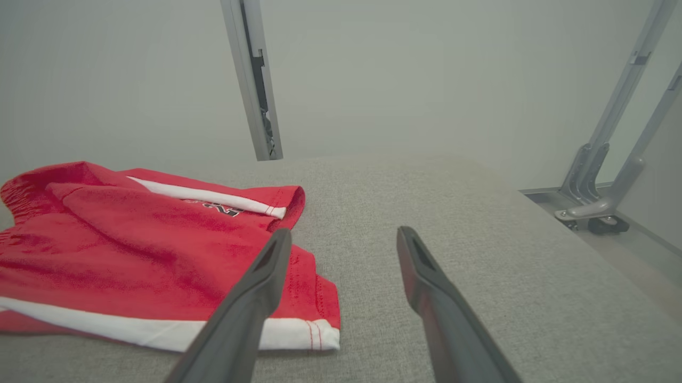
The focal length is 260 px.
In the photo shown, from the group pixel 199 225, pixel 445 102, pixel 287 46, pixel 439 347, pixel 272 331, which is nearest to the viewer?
pixel 439 347

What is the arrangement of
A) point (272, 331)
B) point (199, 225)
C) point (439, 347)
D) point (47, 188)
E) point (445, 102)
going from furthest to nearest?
point (445, 102) → point (47, 188) → point (199, 225) → point (272, 331) → point (439, 347)

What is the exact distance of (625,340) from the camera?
0.163 meters

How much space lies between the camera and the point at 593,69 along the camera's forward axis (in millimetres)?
677

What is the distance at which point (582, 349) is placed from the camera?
15.8 centimetres

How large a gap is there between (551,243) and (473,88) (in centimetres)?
57.7

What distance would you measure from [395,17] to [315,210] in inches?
21.19

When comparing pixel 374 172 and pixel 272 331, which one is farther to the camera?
pixel 374 172

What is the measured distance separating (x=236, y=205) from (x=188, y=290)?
0.093 metres

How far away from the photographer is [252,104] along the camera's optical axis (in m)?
0.634

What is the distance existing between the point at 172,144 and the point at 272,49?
337 millimetres

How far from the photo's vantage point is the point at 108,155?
640mm

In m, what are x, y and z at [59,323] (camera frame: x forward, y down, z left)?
(0.159, 0.070, 0.178)

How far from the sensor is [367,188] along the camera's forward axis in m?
0.317

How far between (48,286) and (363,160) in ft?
1.170

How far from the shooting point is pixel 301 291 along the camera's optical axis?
0.577ft

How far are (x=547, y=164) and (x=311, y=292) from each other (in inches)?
38.54

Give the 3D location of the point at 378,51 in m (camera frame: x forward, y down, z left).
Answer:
(0.602, -0.372, -0.087)

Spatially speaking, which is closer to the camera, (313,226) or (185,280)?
(185,280)

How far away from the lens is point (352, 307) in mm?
182

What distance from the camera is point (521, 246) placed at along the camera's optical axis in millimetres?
236

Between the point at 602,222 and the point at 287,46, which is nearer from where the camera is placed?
the point at 287,46

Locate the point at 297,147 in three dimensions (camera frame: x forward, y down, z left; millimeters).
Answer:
(713, -176, 115)
